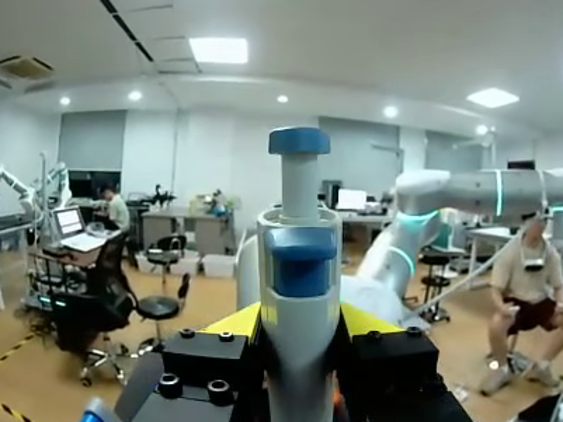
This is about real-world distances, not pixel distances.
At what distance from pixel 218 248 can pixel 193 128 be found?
2.416 meters

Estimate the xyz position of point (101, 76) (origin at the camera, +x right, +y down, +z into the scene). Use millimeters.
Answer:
(-2486, -1781, 3220)

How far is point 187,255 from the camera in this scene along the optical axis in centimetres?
371.1

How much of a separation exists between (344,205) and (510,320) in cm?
415.6

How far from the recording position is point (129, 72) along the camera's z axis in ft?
10.699

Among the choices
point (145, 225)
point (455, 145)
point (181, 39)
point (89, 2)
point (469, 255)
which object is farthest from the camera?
point (455, 145)

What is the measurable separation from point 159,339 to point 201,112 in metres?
4.141

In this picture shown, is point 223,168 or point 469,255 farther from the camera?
point 223,168

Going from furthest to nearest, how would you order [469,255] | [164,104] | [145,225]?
[164,104]
[469,255]
[145,225]

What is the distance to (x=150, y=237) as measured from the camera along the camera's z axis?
3.775m

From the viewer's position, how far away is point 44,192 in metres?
2.190

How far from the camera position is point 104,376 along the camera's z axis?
4.753 ft

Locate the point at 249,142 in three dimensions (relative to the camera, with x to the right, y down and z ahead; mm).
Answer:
(-589, -1236, 5266)

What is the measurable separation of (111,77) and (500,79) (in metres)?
5.018

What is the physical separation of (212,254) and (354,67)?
299.3cm

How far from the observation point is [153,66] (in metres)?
3.205

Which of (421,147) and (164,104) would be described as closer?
(164,104)

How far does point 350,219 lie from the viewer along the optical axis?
5.125 meters

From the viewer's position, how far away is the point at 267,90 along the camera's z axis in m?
3.978

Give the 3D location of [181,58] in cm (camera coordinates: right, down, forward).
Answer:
(-119.5, -177.1, 302.6)

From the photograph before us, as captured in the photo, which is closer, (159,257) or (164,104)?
(159,257)

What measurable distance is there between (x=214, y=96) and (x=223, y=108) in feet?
2.611

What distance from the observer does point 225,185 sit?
5173 mm
